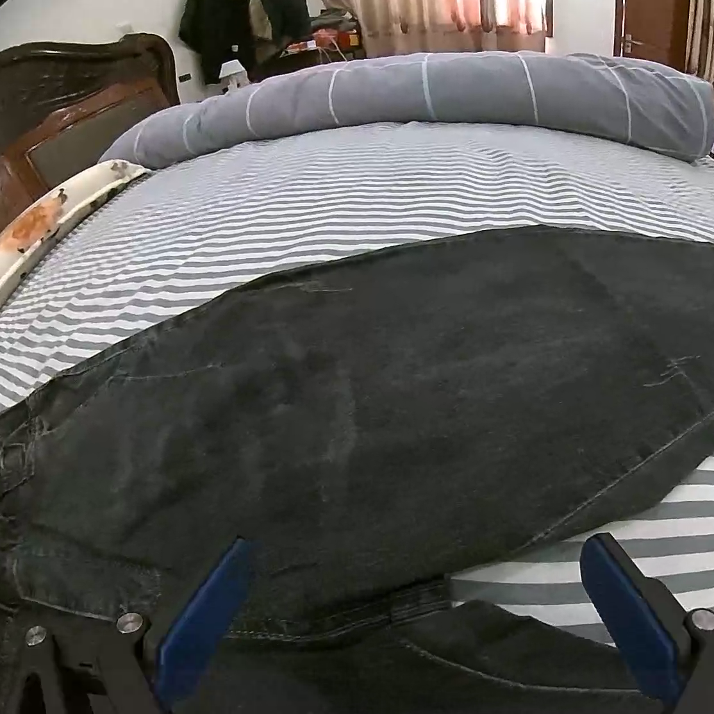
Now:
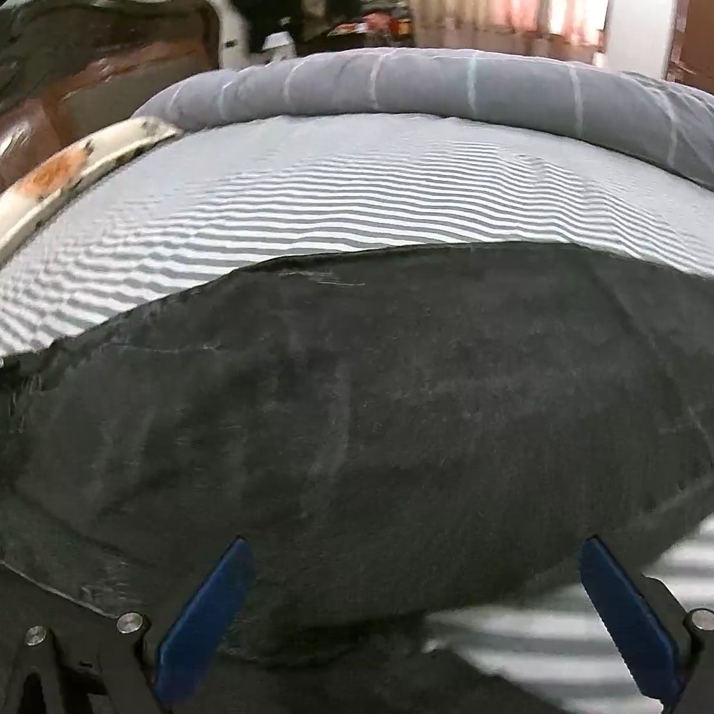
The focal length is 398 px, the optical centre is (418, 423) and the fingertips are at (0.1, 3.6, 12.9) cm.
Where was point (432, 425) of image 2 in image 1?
[430, 407]
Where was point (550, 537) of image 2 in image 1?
[554, 493]
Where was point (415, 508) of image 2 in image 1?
[422, 483]
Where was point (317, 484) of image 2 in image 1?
[331, 472]
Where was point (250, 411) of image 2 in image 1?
[258, 417]
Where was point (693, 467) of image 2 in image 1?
[684, 415]
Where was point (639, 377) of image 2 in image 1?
[619, 339]
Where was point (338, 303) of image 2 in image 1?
[328, 309]
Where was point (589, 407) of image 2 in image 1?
[574, 373]
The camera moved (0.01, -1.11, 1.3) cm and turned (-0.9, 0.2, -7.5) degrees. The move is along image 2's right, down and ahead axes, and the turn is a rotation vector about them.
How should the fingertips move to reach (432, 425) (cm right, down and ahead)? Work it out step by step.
In image 1: (430, 407)
Lens distortion: small
With the camera's turn undone = (430, 407) rotated by (0.9, -0.2, 7.5) degrees = (431, 402)
Disparity in y = 402 - 425 = -23 px
Pixels from centre = 402 - 423 = -21 px
Depth = (focal length * move down - pixels from centre * move ahead) / disparity = (398 * (-1.11) - (-21) * 1.3) / (-23) = (-441.78 - (-27.3)) / (-23) = -414.48 / (-23) = 18.0 cm
Right of the camera = (x - centre x) * depth / focal length = (432 - 418) * 18.0 / 398 = 0.6 cm
Down from the camera = (y - centre y) * depth / focal length = (425 - 423) * 18.0 / 398 = 0.1 cm
Offset = (right, down, depth) - fingertips = (0.6, 0.1, 18.0) - (0.1, 3.6, 12.9) = (0.5, -3.5, 5.1) cm
Between the fingers? no
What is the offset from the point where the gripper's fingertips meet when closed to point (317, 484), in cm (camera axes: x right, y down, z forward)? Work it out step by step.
In image 1: (331, 472)
Lens distortion: small
With the camera's turn undone = (331, 472) rotated by (0.9, -0.2, 7.5) degrees = (324, 454)
Disparity in y = 454 - 484 = -30 px
Pixels from centre = 454 - 423 = 31 px
Depth = (focal length * move down - pixels from centre * move ahead) / disparity = (398 * (-1.11) - 31 * 1.3) / (-30) = (-441.78 - 40.3) / (-30) = -482.08 / (-30) = 16.1 cm
Right of the camera = (x - centre x) * depth / focal length = (317 - 418) * 16.1 / 398 = -4.1 cm
Down from the camera = (y - centre y) * depth / focal length = (484 - 423) * 16.1 / 398 = 2.5 cm
Offset = (right, down, depth) - fingertips = (-4.1, 2.5, 16.1) - (0.1, 3.6, 12.9) = (-4.2, -1.1, 3.2) cm
Between the fingers? no
